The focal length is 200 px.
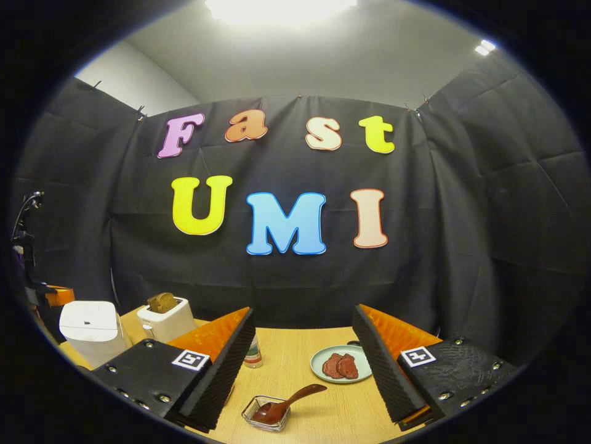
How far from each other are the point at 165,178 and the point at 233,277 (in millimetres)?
661

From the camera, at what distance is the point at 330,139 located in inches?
37.97

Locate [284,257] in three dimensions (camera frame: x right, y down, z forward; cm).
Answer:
(-4.8, 16.9, 82.4)

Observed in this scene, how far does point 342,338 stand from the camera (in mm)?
596

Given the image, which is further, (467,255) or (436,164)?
(436,164)

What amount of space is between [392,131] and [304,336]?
1.29m

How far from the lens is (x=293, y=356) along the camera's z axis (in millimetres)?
503

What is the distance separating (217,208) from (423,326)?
1.18 metres

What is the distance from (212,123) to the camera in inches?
36.81

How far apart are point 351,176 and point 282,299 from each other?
0.71m

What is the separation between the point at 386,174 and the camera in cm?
90.9

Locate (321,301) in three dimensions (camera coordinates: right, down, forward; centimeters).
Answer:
(11.0, 38.4, 78.2)

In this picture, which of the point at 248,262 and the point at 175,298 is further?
the point at 248,262

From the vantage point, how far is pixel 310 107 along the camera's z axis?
1015 mm

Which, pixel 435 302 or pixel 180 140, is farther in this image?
pixel 180 140

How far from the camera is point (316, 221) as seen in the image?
2.787 ft

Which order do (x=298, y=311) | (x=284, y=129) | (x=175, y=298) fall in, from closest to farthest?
1. (x=175, y=298)
2. (x=298, y=311)
3. (x=284, y=129)

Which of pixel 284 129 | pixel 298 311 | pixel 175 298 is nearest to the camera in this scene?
pixel 175 298

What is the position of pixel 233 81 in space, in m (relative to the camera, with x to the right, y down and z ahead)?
(-0.723, -1.820, 1.631)

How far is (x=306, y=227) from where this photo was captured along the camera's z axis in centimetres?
84.3

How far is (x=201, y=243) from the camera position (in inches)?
32.68

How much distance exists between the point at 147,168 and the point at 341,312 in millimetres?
1263

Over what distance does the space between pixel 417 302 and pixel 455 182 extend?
0.69 metres
